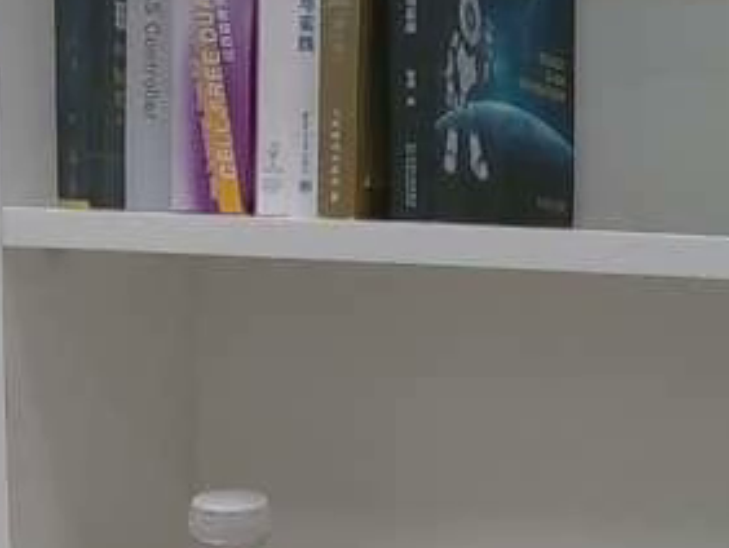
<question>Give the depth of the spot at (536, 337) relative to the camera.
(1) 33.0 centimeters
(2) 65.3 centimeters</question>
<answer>2</answer>
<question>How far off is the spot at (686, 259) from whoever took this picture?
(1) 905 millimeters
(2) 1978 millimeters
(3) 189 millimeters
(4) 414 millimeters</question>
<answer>4</answer>
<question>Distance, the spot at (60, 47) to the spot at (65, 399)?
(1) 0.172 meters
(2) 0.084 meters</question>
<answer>1</answer>
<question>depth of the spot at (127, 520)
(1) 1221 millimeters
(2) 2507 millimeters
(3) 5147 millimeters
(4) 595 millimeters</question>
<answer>4</answer>
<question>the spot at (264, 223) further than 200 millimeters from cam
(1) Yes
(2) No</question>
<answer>1</answer>
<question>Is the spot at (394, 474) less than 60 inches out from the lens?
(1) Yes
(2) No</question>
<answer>1</answer>
